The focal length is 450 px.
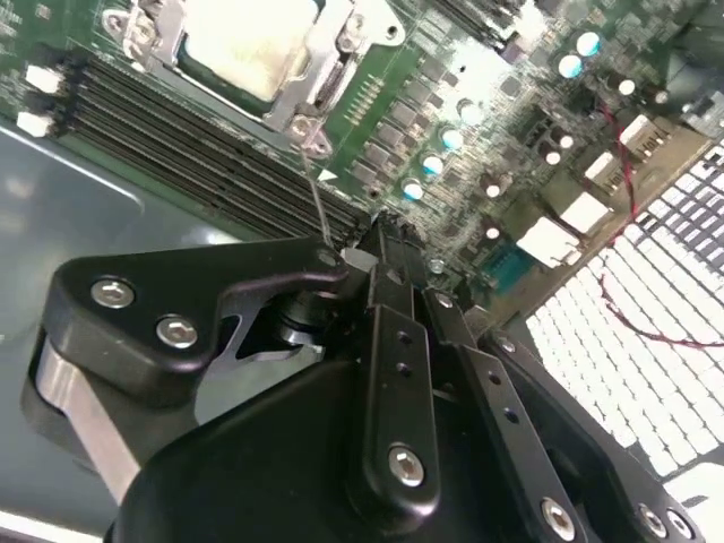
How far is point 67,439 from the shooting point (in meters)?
0.075

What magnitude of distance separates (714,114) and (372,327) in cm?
16.2

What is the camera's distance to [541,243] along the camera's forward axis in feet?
0.633

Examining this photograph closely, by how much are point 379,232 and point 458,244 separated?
9.1 cm

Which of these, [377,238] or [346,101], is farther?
[346,101]

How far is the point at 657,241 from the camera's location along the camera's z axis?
0.163m

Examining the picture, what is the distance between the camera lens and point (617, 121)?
0.609 feet

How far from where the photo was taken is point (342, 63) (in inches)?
7.03

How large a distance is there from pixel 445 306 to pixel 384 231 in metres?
0.038

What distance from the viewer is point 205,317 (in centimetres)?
7.5

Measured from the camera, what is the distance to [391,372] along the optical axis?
7.9 centimetres

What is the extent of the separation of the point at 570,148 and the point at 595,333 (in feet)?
0.272

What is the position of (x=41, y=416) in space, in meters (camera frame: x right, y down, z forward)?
(-0.054, 0.025, 0.076)

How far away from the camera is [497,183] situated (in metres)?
0.206

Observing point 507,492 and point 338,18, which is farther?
point 338,18

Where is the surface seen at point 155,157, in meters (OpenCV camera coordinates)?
(-0.093, -0.051, 0.203)

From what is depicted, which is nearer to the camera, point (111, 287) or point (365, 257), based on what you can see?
point (111, 287)

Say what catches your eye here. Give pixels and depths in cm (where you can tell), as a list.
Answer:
- thin wire locking lever [315,192]
- silvery cpu cover [338,63]: 17.7 cm
- perforated grille [669,318]: 14.5 cm
